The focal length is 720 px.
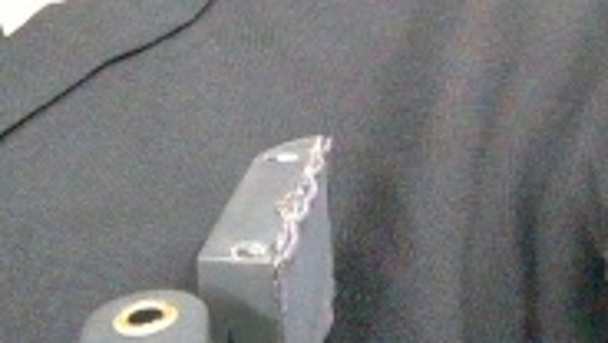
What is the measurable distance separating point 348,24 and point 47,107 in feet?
0.25

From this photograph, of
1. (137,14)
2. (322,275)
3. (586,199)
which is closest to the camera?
(322,275)

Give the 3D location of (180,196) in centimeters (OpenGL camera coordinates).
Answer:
(-2.7, -0.5, -16.9)

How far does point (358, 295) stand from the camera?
14.3 cm

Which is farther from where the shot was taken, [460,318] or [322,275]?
[460,318]

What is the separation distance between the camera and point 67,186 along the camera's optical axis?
0.17 m

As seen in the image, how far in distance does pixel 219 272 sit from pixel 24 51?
142 millimetres

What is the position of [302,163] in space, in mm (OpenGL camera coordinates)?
(0, 1, -95)

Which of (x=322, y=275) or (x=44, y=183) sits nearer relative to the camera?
(x=322, y=275)

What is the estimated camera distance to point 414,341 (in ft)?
0.46

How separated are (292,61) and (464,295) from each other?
0.08 meters

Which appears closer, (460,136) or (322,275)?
(322,275)

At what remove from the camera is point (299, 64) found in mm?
182

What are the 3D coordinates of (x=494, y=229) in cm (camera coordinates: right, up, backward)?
(4.0, -1.2, -14.8)

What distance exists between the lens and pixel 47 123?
0.18 metres

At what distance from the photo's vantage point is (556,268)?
0.439ft

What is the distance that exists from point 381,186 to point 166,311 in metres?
0.09

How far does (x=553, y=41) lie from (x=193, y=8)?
0.09 m

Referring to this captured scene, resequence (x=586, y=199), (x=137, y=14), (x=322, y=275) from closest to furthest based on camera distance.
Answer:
(x=322, y=275), (x=586, y=199), (x=137, y=14)

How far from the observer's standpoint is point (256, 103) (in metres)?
0.18

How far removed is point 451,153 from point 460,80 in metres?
0.02

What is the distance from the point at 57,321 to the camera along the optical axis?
14.9cm

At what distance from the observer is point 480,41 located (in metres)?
0.17
